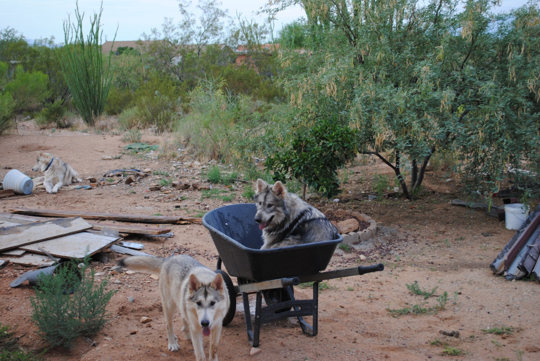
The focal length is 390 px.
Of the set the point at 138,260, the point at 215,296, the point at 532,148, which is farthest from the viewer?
the point at 532,148

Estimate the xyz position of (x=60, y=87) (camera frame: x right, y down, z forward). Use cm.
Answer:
(-1172, -521, 2158)

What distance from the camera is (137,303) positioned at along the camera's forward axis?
4.38 metres

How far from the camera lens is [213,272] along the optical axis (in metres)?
3.57

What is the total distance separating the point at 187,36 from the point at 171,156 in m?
17.7

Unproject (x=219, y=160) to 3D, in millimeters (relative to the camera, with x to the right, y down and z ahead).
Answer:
(-1668, -651, 12742)

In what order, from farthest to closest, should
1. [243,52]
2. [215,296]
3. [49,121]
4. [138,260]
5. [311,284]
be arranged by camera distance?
[243,52], [49,121], [311,284], [138,260], [215,296]

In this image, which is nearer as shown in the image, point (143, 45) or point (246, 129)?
point (246, 129)

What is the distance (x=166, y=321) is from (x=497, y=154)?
549cm

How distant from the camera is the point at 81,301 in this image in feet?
11.8

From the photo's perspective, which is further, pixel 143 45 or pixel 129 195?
pixel 143 45

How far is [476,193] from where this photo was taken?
6.77 meters

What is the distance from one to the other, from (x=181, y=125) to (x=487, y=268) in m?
11.8

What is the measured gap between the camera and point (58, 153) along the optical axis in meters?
13.4

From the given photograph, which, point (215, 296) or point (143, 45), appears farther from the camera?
point (143, 45)

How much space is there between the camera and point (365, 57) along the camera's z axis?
23.7 feet

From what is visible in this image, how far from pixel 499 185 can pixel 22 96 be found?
18.2 metres

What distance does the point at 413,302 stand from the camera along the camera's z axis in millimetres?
4523

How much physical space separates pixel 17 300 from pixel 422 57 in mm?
7218

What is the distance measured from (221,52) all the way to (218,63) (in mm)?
754

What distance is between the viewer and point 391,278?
526cm

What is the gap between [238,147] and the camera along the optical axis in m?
8.09

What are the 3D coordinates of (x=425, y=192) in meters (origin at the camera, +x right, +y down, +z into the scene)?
(3.65, 0.28, 9.03)
